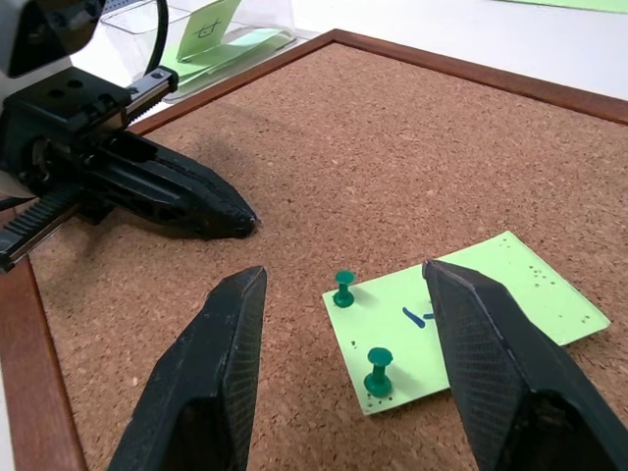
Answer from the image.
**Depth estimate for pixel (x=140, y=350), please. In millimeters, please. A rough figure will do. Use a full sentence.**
Looking through the camera, pixel (x=140, y=350) is about 141 mm away.

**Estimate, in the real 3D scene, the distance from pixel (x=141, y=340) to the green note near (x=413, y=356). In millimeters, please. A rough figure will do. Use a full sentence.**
The segment joining pixel (x=141, y=340) and the green note near (x=413, y=356) has a length of 98 mm.

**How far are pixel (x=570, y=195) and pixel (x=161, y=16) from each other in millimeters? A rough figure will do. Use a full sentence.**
The distance from pixel (x=570, y=195) to pixel (x=161, y=16) is 222 mm.

